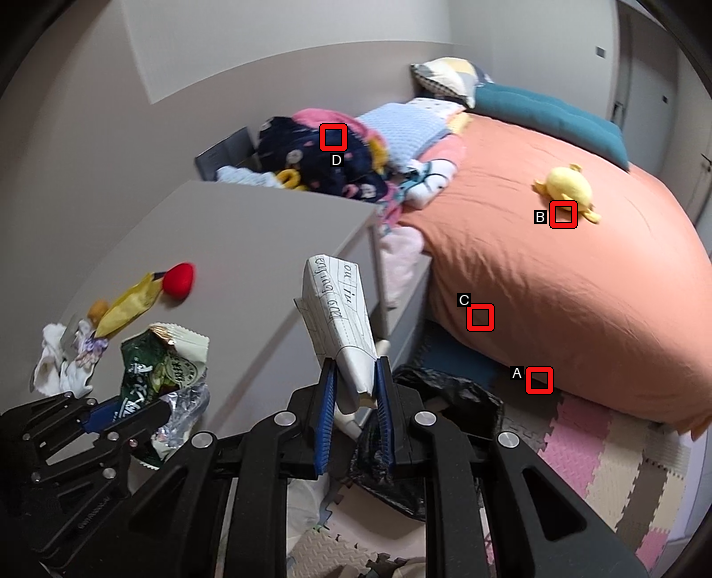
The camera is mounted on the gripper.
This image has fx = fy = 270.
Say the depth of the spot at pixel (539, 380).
77.0 centimeters.
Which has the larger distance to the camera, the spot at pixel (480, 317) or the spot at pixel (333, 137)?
The spot at pixel (480, 317).
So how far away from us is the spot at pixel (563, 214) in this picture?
67.8 centimeters.
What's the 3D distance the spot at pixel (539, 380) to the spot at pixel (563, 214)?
57.1 centimeters.
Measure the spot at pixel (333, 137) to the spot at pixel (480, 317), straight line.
61.0 centimeters.
